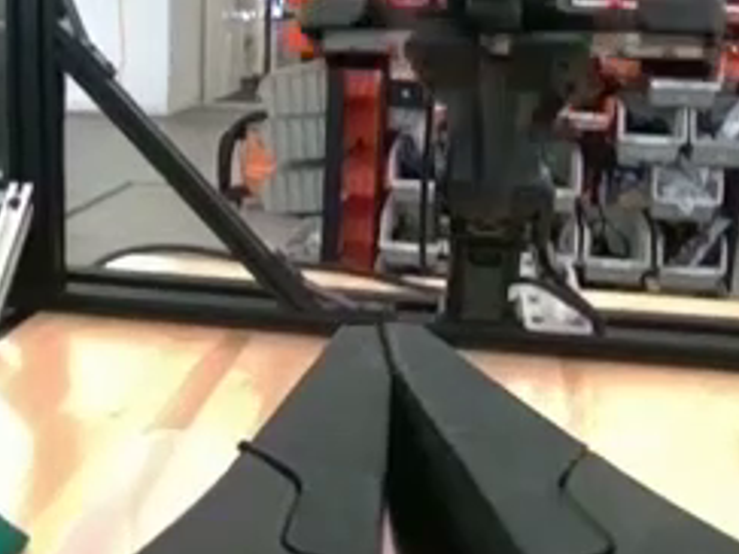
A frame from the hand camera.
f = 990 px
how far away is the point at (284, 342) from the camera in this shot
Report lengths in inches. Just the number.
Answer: 30.1
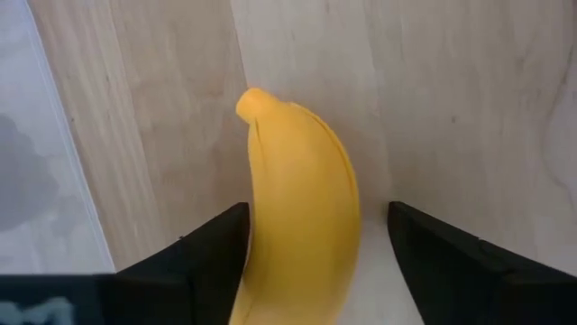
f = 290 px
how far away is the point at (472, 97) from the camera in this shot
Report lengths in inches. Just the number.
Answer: 4.1
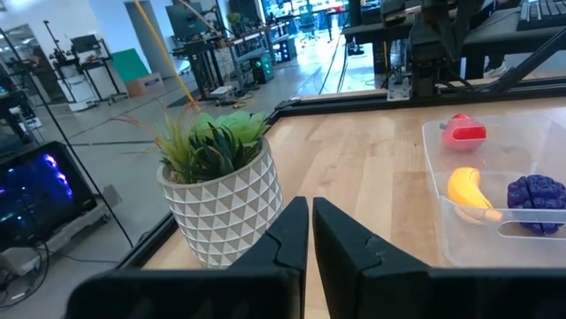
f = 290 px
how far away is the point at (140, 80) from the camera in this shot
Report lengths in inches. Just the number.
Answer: 214.3
